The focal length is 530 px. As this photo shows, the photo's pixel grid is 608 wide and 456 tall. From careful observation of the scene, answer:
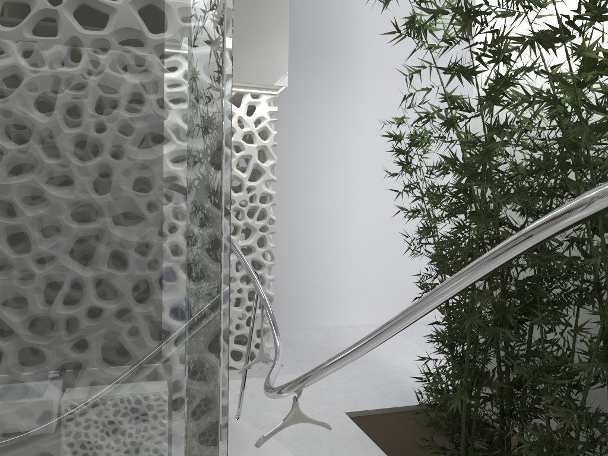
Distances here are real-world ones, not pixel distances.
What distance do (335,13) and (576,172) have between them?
21.5ft

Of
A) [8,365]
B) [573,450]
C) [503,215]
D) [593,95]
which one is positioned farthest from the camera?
[503,215]

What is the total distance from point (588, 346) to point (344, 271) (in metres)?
5.30

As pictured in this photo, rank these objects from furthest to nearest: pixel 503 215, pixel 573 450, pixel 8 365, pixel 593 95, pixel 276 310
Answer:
pixel 276 310
pixel 503 215
pixel 593 95
pixel 573 450
pixel 8 365

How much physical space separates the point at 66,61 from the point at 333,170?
7.58 m

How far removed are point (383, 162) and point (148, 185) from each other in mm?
7935

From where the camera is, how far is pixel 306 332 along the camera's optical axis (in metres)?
7.99

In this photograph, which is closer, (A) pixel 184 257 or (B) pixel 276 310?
(A) pixel 184 257

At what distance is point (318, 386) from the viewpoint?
5.54 m

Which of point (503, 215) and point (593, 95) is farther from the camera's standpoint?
point (503, 215)

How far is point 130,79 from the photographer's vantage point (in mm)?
915

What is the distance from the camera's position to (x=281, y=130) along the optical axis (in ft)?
26.6

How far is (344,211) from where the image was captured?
333 inches

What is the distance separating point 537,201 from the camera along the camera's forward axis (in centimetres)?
321

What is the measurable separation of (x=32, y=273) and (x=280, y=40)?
4.88 m

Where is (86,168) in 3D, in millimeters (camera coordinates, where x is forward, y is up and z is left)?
(899, 102, 372)

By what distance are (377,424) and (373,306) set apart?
404cm

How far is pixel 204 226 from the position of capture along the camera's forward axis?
3.15ft

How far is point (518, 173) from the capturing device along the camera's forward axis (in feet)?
11.1

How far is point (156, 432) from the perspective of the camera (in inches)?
37.4

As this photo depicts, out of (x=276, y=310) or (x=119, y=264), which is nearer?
(x=119, y=264)

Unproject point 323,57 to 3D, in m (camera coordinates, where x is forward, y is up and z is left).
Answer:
(8.27, 2.68, -0.31)

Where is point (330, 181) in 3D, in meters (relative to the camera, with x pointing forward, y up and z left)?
(8.38, 0.73, -0.42)
